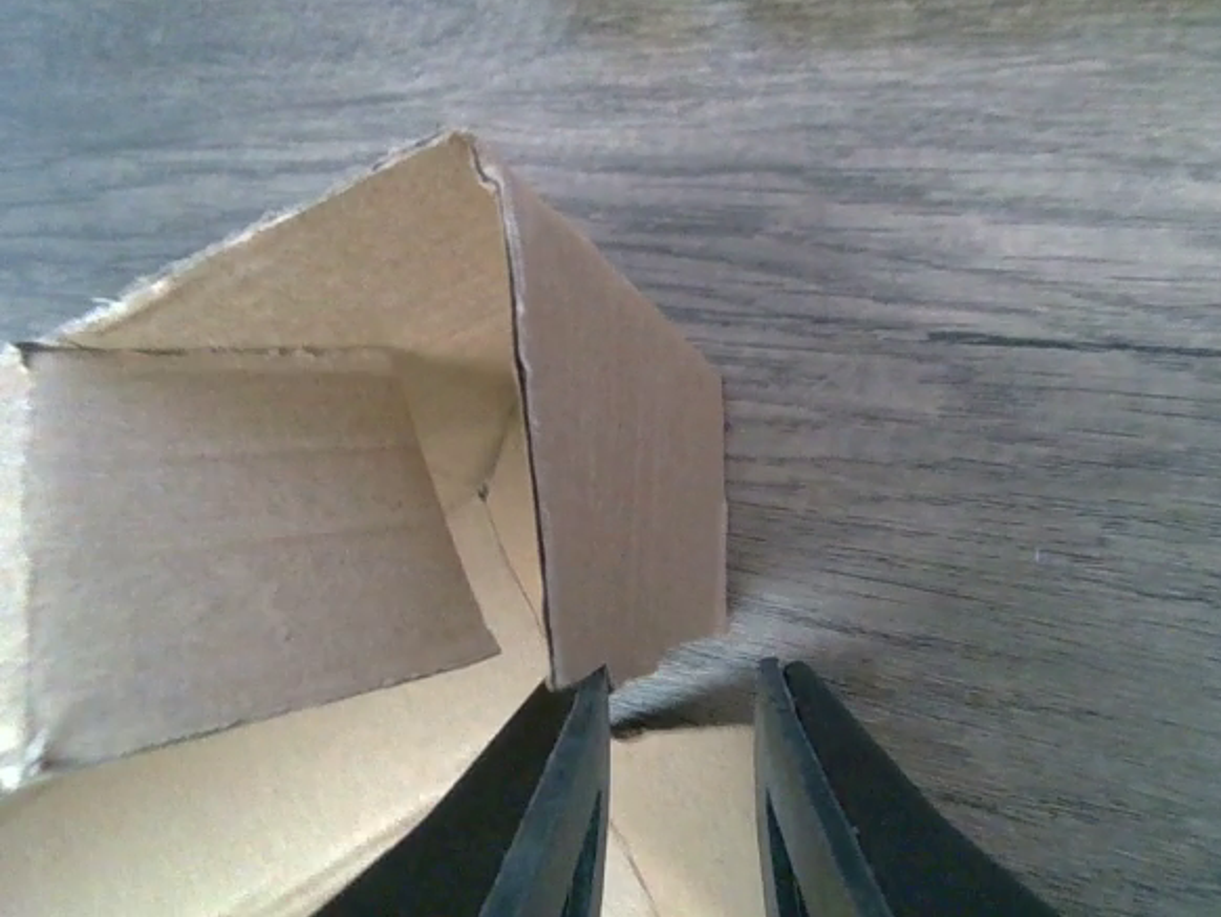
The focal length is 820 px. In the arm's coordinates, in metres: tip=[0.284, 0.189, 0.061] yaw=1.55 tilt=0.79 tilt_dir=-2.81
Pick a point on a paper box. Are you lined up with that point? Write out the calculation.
Paper box: at (384, 445)
Where the gripper would land if lowered straight down: (774, 696)
Offset right in the image ≈ -0.042 m
Offset up in the image ≈ 0.034 m
Image right, in the arm's axes = (cos(yaw), sin(yaw)) = (cos(1.55), sin(1.55)) = (0.021, 1.000)
Image up, in the arm's axes = (-sin(yaw), cos(yaw)) = (-1.000, 0.021)
Move = offset right × image right + offset up × image up = -0.042 × (0.021, 1.000) + 0.034 × (-1.000, 0.021) = (-0.035, -0.041) m
Target = tip + move = (0.284, 0.189) + (-0.035, -0.041) = (0.249, 0.148) m
Length of the move = √((-0.035)² + (-0.041)²) = 0.054 m
Lined up (within 0.02 m)? 0.054 ≥ 0.02, so no
